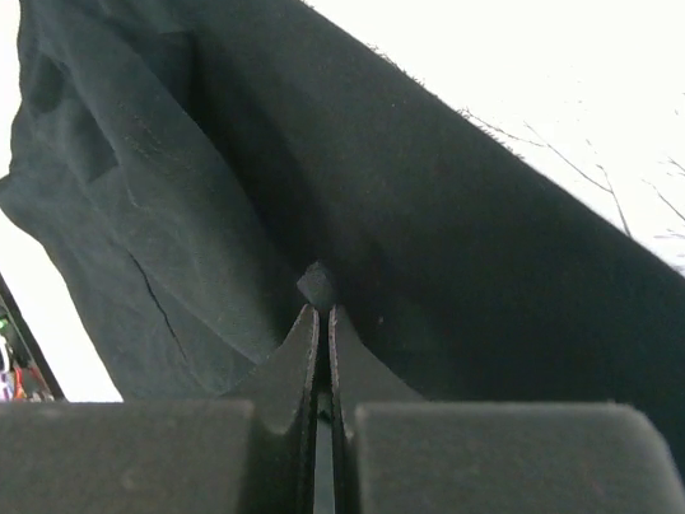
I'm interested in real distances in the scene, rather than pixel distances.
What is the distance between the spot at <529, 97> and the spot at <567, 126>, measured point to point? 0.013m.
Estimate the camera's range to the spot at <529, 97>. 0.133m.
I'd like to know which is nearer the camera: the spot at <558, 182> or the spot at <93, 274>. The spot at <558, 182>.
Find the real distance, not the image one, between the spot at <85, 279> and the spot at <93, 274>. 0.012m.
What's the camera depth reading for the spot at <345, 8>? 0.163m.
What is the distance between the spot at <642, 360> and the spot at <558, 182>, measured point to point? 0.050m.
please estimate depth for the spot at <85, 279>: 0.317m.
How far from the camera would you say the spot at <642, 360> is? 0.127m.
